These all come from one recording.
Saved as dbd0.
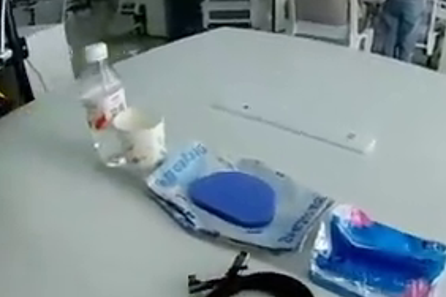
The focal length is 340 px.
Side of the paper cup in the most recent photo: left.
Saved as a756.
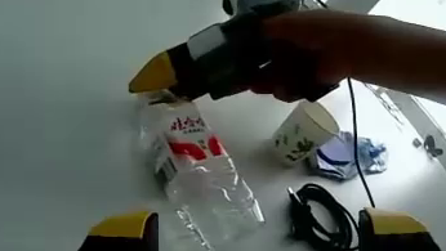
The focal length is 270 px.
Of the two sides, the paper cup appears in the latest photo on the right.
